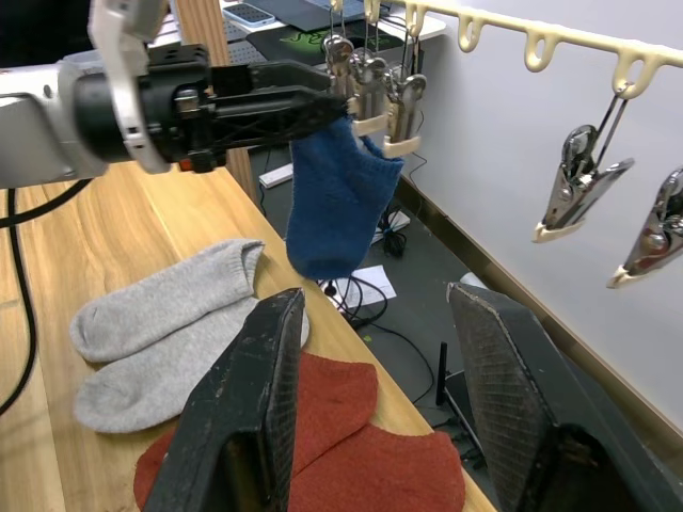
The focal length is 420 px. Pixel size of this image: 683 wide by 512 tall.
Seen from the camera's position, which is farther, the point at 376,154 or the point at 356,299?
the point at 356,299

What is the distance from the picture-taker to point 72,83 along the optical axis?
209 millimetres

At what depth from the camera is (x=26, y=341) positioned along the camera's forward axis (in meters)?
0.347

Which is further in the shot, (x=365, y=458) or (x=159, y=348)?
(x=159, y=348)

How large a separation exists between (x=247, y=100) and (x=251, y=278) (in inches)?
7.96

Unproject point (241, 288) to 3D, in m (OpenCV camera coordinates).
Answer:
(-0.089, 0.032, 0.369)

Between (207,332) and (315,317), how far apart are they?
9.2 cm

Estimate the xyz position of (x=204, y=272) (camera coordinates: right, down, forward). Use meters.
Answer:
(-0.131, 0.019, 0.393)

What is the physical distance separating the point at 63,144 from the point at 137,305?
0.619ft

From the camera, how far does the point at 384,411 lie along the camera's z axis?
1.012 feet

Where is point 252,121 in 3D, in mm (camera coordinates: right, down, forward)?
(-47, -68, 216)

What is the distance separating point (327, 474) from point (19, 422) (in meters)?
0.228

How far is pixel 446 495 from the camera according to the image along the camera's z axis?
26.4 cm

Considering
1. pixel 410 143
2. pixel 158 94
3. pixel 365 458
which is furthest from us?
pixel 365 458

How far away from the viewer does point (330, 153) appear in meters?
0.272

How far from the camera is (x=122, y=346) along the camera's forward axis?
0.333 m

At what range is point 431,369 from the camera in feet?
3.440

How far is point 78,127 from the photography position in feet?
0.690

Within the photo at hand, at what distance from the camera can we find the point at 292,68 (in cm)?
25.4

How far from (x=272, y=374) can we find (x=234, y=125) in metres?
0.177

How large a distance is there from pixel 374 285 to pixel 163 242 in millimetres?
853

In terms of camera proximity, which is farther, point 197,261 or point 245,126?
point 197,261

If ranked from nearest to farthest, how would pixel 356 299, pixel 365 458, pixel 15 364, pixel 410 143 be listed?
1. pixel 410 143
2. pixel 365 458
3. pixel 15 364
4. pixel 356 299
